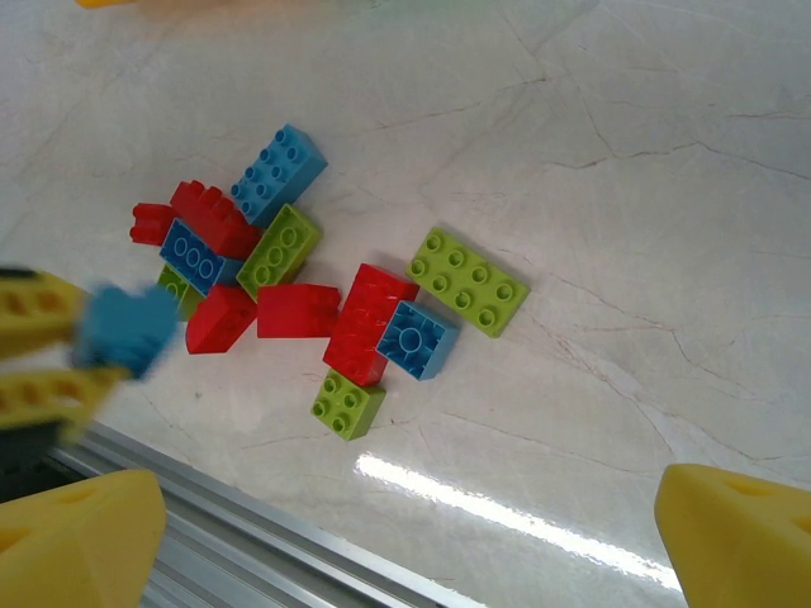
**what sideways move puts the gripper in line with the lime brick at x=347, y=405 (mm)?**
32 to the left

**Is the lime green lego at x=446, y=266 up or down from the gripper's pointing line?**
down

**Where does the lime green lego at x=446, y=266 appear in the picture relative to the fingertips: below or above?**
above

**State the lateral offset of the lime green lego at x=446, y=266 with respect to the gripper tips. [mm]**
23 to the right

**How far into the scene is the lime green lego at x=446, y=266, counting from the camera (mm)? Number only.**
271

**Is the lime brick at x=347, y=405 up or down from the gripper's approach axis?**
down

